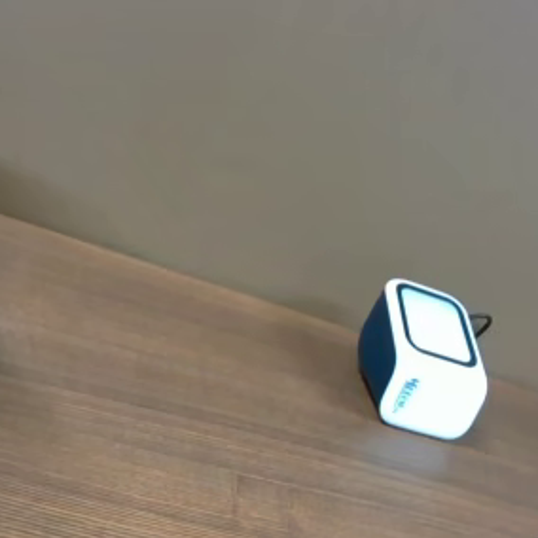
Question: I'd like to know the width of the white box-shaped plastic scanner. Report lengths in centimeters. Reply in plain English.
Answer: The white box-shaped plastic scanner has a width of 11.4 cm.

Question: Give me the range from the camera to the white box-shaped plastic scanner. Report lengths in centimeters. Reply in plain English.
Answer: The white box-shaped plastic scanner has a depth from the camera of 50.1 cm.

